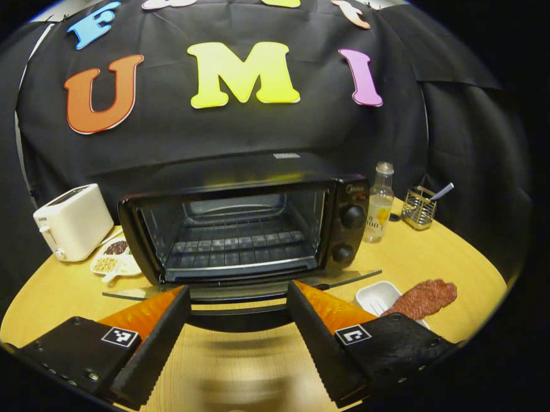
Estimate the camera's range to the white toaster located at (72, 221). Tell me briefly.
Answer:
269 mm or so.
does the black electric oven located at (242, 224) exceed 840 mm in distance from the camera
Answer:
No
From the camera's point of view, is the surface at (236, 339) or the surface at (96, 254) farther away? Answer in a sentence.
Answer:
That would be the surface at (96, 254).
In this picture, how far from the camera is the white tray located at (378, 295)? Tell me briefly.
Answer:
Depth: 255 mm.
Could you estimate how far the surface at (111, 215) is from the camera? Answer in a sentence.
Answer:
The camera is 479 mm from the surface at (111, 215).
